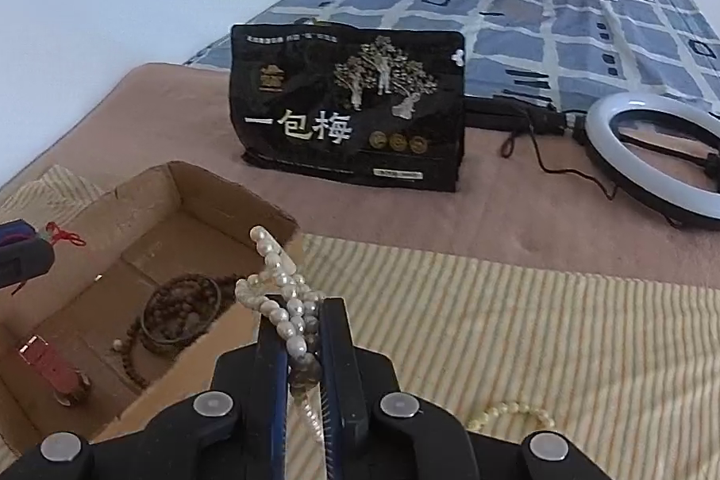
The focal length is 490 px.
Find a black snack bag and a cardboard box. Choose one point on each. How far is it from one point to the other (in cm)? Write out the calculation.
Black snack bag: pixel (327, 101), depth ~ 47.2 cm
Cardboard box: pixel (177, 219), depth ~ 46.1 cm
Gap in the image plane ~ 18.4 cm
Depth gap = 47.2 - 46.1 = 1.1 cm
Distance = sqrt(gap in the image plane**2 + depth gap**2) = sqrt(18.4**2 + 1.1**2) = 18.4 cm
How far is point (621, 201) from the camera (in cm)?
40.7
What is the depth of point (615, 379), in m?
0.268
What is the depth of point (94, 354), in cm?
35.0
